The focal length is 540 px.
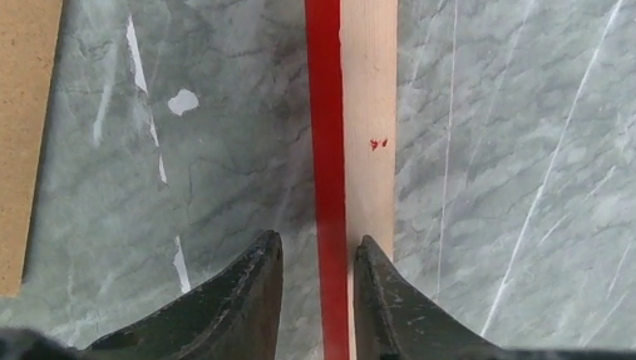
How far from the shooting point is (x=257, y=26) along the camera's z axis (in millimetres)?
136

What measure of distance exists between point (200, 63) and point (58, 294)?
0.229ft

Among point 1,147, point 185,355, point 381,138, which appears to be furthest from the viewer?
point 381,138

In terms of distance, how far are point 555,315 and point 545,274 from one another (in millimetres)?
30

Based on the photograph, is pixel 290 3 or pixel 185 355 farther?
pixel 290 3

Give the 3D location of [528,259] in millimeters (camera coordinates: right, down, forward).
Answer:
(87, 32, 219)

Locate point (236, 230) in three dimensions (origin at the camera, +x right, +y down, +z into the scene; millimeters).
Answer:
(-23, 14, 156)

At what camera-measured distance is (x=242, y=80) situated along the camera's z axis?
0.140m

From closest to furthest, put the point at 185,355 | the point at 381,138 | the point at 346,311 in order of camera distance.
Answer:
1. the point at 185,355
2. the point at 381,138
3. the point at 346,311

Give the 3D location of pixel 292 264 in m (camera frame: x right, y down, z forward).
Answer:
(-0.008, 0.026, 0.169)

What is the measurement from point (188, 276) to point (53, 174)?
0.153 ft

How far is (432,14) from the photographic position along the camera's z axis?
15.6 cm

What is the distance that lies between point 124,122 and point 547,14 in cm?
13.5

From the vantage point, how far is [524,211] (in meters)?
0.207

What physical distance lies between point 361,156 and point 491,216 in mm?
79

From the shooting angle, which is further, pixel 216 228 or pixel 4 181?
pixel 216 228

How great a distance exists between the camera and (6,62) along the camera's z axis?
114mm

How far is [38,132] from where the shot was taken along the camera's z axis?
12.2 cm

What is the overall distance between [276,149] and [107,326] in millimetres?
67

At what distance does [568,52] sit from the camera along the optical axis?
0.604 ft

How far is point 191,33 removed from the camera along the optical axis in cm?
13.0

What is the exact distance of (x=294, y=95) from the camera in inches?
5.81
